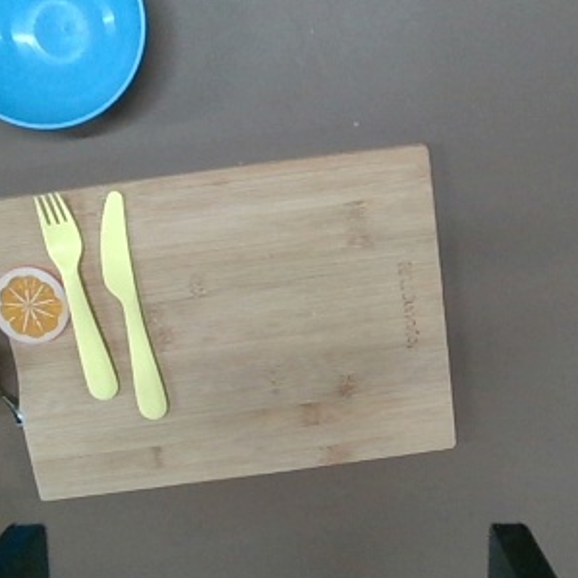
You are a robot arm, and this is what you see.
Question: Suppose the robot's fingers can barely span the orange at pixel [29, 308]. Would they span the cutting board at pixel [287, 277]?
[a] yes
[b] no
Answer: [b]

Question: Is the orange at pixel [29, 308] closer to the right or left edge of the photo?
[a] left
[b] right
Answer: [a]

